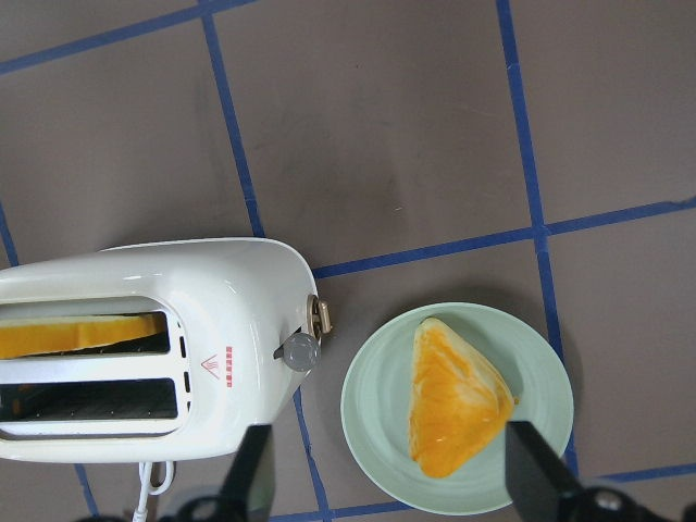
- please estimate depth for the spot at pixel <670, 307>
A) 79 cm
B) 274 cm
C) 147 cm
D) 42 cm
- D)
- closer to camera: the spot at pixel <381, 194> or the spot at pixel <228, 277>?
A) the spot at pixel <228, 277>
B) the spot at pixel <381, 194>
- A)
- Find the real distance, not the image one, between the spot at pixel <670, 307> and the spot at pixel <381, 194>.
A) 12 cm
B) 122 cm
C) 57 cm
D) 26 cm
- D)
- I want to know how far the spot at pixel <116, 158> is from the camera.
A) 140 cm
B) 66 cm
C) 45 cm
D) 96 cm
- C)
